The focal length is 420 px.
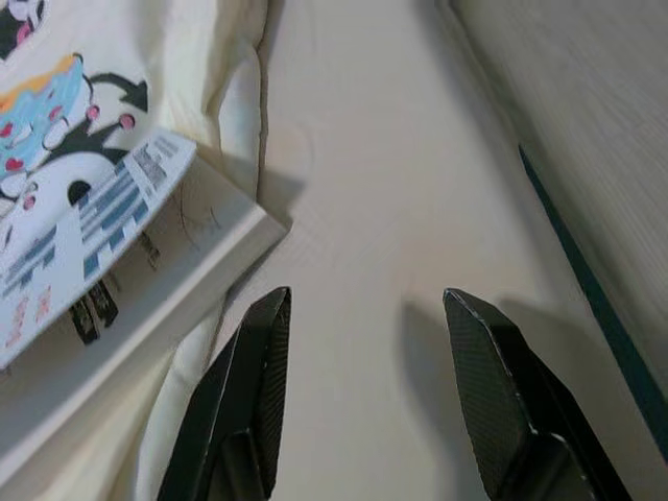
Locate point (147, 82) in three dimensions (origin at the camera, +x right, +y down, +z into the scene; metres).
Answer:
(-0.129, -0.114, 0.297)

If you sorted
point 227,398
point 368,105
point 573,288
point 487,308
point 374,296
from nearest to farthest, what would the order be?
point 227,398, point 487,308, point 573,288, point 374,296, point 368,105

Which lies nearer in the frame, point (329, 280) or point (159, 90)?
point (329, 280)

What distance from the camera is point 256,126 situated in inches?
10.04

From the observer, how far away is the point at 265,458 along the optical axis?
0.075 metres

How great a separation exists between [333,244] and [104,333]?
0.375 ft

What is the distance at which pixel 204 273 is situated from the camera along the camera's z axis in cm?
19.8

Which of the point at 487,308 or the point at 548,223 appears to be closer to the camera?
the point at 487,308

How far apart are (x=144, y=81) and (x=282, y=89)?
0.103 metres

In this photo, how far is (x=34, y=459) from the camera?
18.3cm

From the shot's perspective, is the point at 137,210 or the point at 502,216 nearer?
the point at 502,216

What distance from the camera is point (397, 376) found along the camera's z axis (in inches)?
6.04

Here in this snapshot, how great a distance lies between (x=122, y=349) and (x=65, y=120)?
7.74 inches

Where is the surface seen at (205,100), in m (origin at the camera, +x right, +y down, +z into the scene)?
(-0.075, -0.085, 0.249)

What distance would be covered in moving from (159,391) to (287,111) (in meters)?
0.169

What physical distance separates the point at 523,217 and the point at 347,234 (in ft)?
0.242

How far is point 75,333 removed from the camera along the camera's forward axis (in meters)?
0.208

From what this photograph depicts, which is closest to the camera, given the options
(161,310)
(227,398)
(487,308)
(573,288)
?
(227,398)

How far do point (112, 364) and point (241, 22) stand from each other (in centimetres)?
22.5

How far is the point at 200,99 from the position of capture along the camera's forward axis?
249 millimetres

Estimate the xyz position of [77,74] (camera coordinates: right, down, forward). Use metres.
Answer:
(-0.188, -0.126, 0.315)

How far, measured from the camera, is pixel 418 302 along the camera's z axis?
0.535ft

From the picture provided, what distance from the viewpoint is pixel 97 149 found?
288 millimetres
